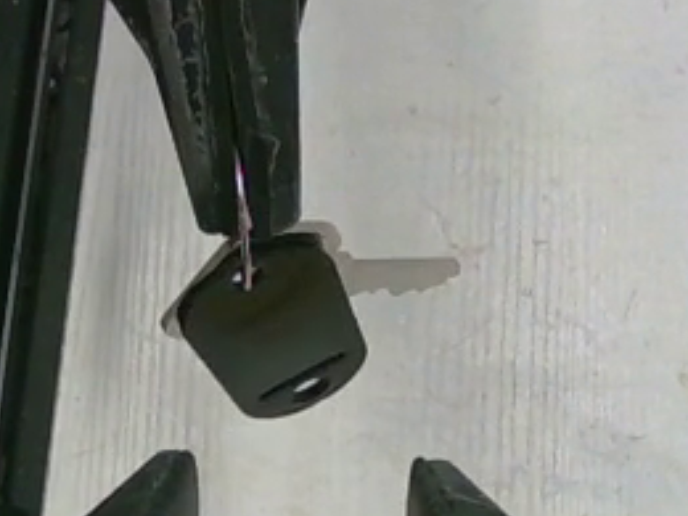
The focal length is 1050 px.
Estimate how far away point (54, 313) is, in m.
0.336
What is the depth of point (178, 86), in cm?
11.6
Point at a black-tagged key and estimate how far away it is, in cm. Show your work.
Pixel: (281, 345)
Endpoints: (210, 367), (340, 281)
Apparent span = √((340 - 210)² + (367 - 281)²) = 156 px
True span ≈ 2.0 cm
Depth = focal length × true span / apparent span = 1050 × 2.0 / 156 = 13.5 cm
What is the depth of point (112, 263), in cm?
33.7
